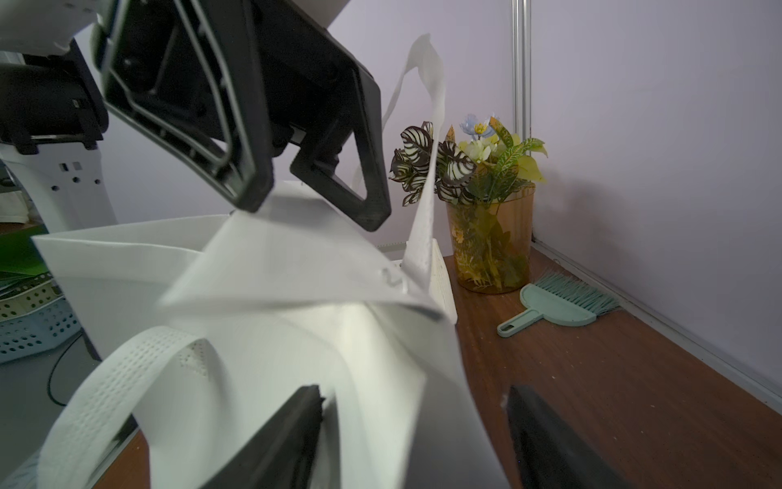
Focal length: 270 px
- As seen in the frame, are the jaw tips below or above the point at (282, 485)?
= above
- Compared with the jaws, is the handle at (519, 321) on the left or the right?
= right
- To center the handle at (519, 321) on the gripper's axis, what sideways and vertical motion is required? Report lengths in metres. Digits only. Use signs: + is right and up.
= (0.184, -0.206)
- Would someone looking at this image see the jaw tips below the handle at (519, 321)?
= yes
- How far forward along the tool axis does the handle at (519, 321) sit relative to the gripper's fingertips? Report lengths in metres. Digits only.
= 0.278
